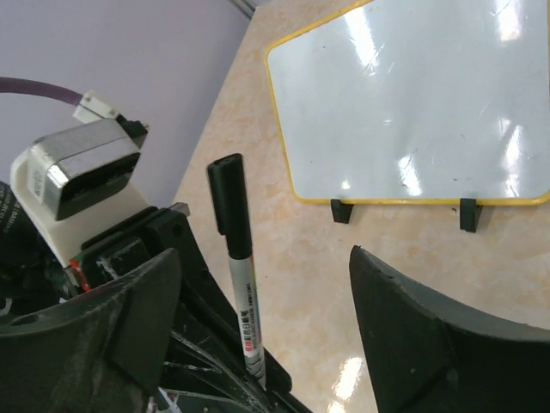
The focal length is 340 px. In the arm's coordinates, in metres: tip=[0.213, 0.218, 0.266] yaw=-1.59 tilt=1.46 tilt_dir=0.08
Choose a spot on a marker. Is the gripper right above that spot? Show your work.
Marker: at (226, 172)
Where the gripper would land: (266, 255)
Gap right in the image ≈ 0.019 m, ignoring height (the point only appears left of the landing spot because of the viewpoint)
Gap up in the image ≈ 0.013 m
Image right, in the arm's axes = (cos(yaw), sin(yaw)) = (cos(-1.59), sin(-1.59)) = (-0.019, -1.000)
Image up, in the arm's axes = (-sin(yaw), cos(yaw)) = (1.000, -0.019)
Move = gap right · image right + gap up · image up = 0.019 · (-0.019, -1.000) + 0.013 · (1.000, -0.019) = (0.013, -0.019) m
New position = tip + move = (0.213, 0.218) + (0.013, -0.019) = (0.226, 0.199) m
Length of the move = √(0.013² + (-0.019)²) = 0.023 m
Lined up (within 0.02 m)? 0.023 ≥ 0.02, so no
